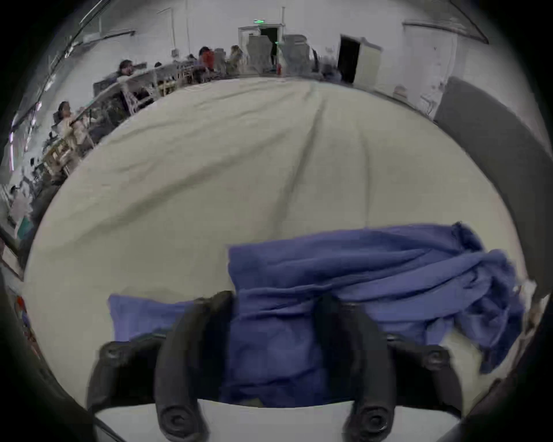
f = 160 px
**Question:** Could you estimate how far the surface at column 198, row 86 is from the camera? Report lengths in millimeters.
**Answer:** 490mm, roughly.

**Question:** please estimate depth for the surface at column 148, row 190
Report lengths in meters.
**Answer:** 0.152m or so.

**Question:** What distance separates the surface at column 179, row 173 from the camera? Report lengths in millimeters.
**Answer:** Its depth is about 166mm.

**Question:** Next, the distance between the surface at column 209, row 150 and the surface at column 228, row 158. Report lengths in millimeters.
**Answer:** Around 36mm, point to point.

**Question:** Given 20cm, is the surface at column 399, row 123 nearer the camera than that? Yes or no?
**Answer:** No

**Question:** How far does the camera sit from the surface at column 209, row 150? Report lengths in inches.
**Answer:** I'd estimate 7.5in.

